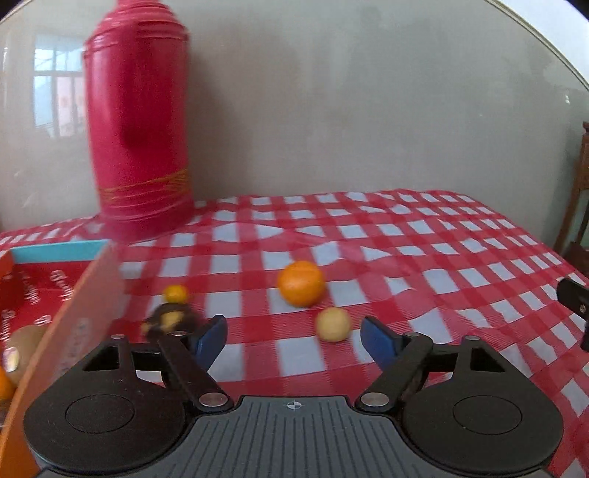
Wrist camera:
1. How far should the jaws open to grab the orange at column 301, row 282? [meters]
~0.04 meters.
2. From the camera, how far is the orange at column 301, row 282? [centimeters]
~22 centimeters.
